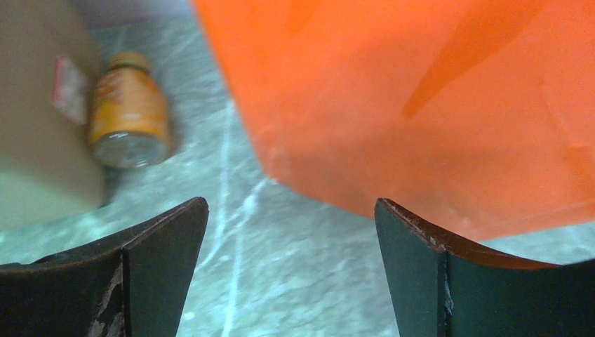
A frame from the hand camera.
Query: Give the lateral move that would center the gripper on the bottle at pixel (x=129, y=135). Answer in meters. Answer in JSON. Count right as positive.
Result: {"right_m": -0.145}
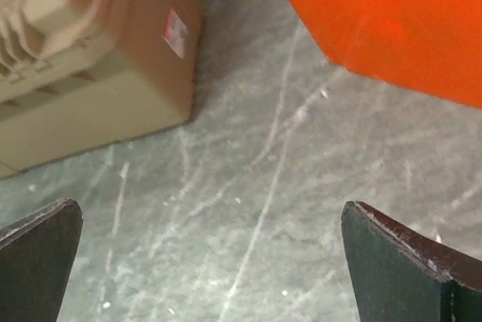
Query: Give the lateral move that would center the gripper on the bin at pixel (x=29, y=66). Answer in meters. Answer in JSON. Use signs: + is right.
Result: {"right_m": -0.182}
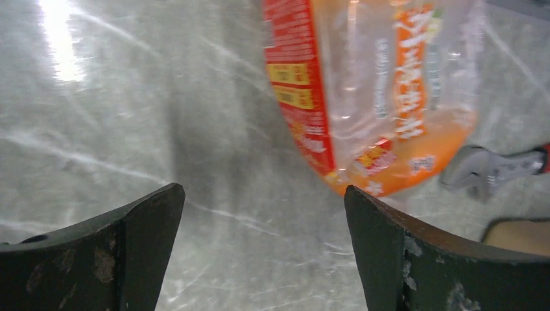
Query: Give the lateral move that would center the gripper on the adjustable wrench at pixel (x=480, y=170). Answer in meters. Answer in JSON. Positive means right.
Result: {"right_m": 0.199}
